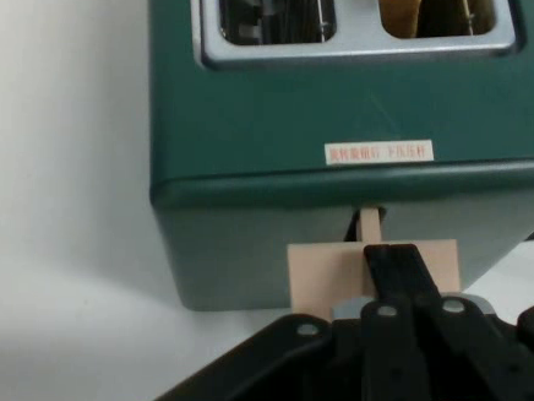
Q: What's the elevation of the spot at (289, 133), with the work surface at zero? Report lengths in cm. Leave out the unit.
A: 15.9
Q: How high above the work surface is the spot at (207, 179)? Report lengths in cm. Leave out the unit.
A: 15.7
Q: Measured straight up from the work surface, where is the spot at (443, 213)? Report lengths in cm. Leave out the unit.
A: 13.7
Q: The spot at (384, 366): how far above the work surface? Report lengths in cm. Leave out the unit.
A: 21.9
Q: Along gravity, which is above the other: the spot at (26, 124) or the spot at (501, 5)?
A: spot at (501, 5)
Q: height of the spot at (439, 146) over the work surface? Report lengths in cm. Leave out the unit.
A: 15.9
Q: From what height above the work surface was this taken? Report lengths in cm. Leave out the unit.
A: 34.2
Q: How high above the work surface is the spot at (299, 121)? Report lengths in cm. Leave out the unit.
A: 15.9
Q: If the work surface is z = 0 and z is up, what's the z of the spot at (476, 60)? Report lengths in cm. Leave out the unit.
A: 15.9
